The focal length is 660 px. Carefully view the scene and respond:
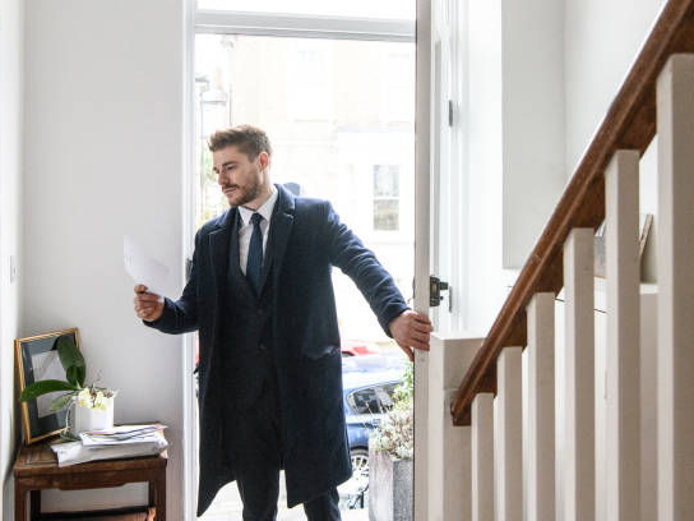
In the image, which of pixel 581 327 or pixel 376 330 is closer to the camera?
pixel 581 327

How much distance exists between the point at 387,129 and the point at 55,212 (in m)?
1.35

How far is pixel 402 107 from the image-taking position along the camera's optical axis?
9.29 feet

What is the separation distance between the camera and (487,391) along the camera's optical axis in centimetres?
119

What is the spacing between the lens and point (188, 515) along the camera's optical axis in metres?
2.66

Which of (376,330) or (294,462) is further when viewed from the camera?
(376,330)

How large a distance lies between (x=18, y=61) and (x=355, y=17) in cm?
129

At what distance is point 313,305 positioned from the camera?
2122 millimetres

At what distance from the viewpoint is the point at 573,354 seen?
92 cm

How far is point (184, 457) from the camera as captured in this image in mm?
2582

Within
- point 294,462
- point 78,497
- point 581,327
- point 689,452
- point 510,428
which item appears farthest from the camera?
point 78,497

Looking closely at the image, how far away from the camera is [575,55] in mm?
2337

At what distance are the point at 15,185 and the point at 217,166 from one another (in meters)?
0.76

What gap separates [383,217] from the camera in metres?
2.84

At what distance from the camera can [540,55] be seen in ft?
7.89

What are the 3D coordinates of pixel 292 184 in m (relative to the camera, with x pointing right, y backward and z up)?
(-0.23, -2.77, 0.32)

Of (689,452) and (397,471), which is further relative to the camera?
(397,471)

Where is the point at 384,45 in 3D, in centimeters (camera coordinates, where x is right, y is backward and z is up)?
(16, -280, 91)

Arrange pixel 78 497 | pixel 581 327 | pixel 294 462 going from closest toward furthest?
pixel 581 327 → pixel 294 462 → pixel 78 497

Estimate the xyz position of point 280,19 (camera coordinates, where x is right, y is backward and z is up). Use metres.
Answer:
(-0.27, -2.71, 0.98)

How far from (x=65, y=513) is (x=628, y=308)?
92.3 inches

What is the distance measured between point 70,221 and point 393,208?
1277 millimetres

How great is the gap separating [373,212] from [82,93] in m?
1.22
